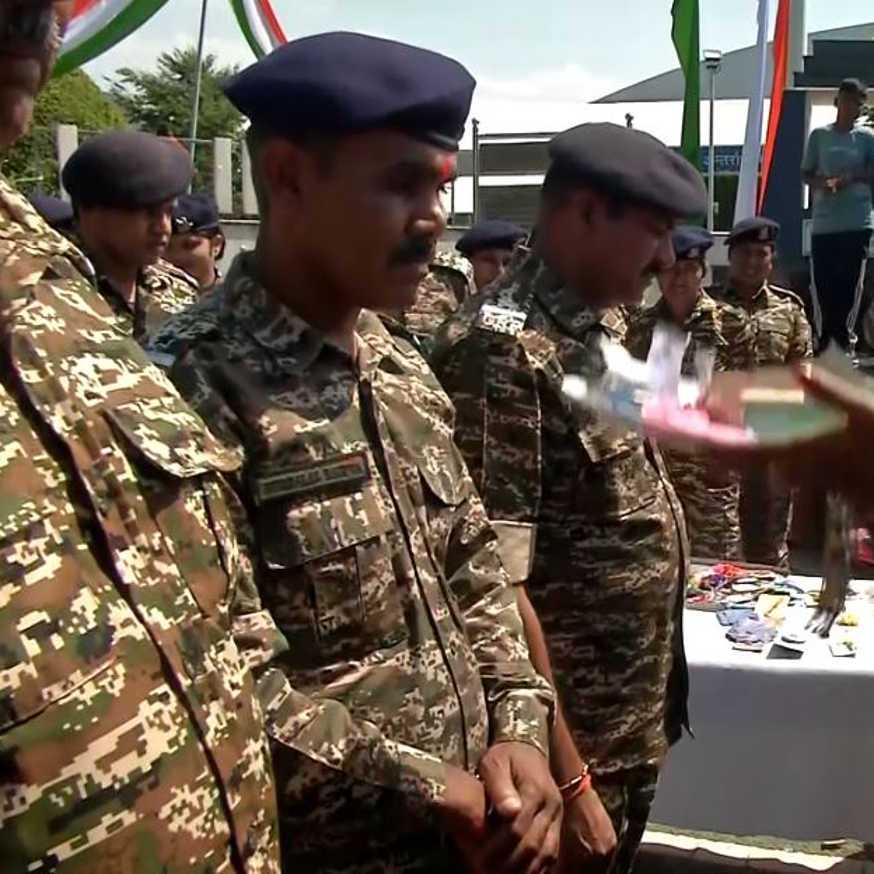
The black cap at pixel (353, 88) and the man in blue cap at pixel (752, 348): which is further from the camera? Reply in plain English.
Checking the black cap at pixel (353, 88) against the man in blue cap at pixel (752, 348), the farther from the camera turns out to be the man in blue cap.
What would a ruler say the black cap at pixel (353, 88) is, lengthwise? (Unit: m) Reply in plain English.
The physical length of the black cap at pixel (353, 88) comes to roughly 0.25 m.
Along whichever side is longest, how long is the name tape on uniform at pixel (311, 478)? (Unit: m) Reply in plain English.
The estimated length of the name tape on uniform at pixel (311, 478) is 0.12 m.
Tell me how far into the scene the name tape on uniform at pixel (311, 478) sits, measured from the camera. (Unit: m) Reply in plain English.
From the viewpoint of this photo, the name tape on uniform at pixel (311, 478) is 1.56 m away.
